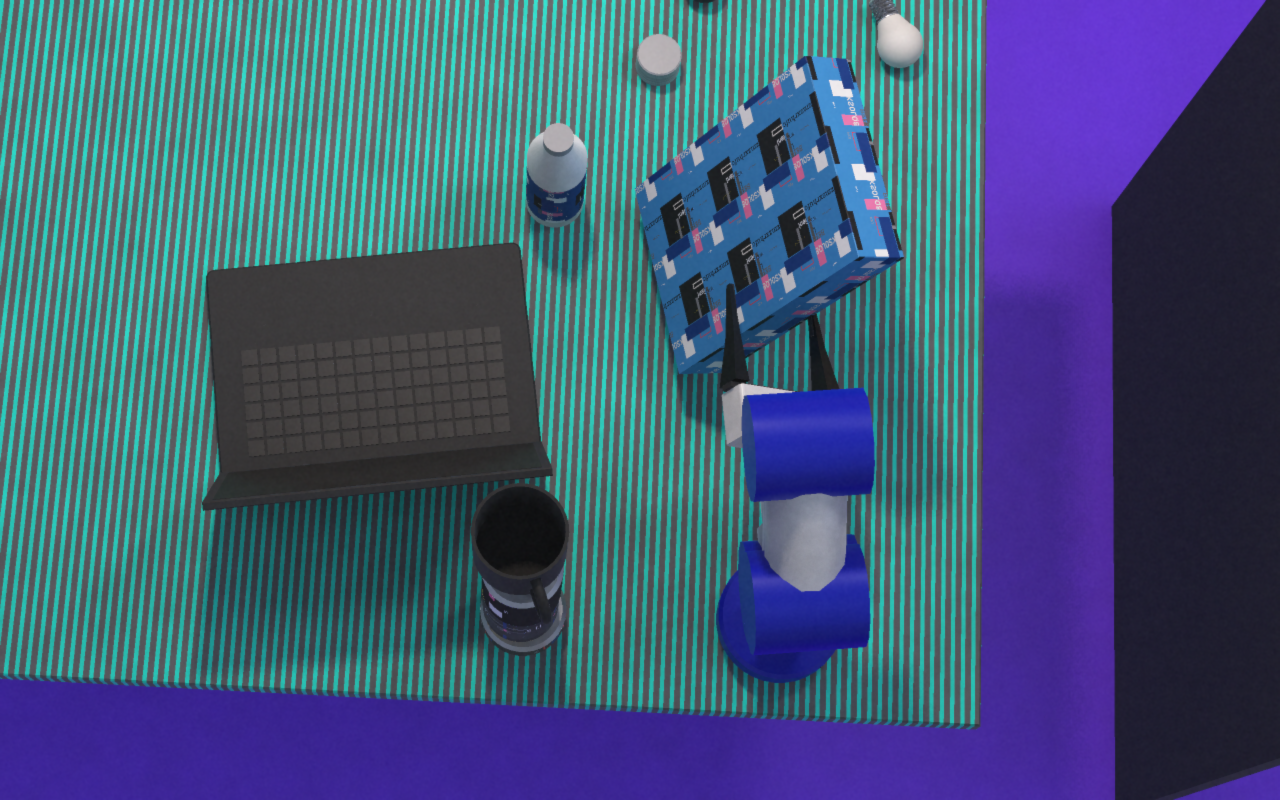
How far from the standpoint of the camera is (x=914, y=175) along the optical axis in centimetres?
250.4

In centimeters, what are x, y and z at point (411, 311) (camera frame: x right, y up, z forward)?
(-23.4, 9.1, 242.4)

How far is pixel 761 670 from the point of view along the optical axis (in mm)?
2328

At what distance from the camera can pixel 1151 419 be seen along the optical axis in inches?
118.28

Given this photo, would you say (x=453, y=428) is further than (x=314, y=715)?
No

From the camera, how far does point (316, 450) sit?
93.77 inches

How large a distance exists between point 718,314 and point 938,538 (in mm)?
331

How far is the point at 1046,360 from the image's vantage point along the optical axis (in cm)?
322.2

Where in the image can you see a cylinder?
(658, 60)

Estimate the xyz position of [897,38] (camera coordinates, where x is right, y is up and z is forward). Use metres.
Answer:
(0.271, 0.380, 2.491)

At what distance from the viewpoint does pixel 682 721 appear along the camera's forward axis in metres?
3.071

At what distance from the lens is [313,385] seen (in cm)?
239.7

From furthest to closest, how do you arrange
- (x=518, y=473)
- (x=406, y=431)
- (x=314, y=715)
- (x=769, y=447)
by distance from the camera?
(x=314, y=715)
(x=406, y=431)
(x=518, y=473)
(x=769, y=447)

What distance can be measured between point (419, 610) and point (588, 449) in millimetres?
237

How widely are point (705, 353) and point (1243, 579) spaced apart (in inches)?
26.90

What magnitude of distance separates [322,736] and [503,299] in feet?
2.800

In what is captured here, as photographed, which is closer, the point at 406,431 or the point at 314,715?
the point at 406,431

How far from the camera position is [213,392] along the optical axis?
240.3 cm

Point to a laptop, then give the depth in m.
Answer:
[372, 376], 2.403 m
